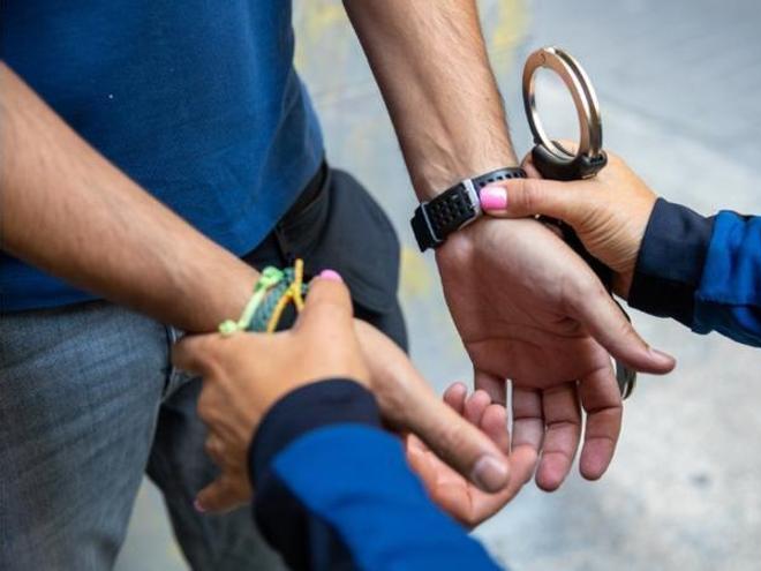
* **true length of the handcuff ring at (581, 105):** 8.1 centimeters
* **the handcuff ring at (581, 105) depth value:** 100.0 centimeters
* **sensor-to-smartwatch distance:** 105.8 centimeters
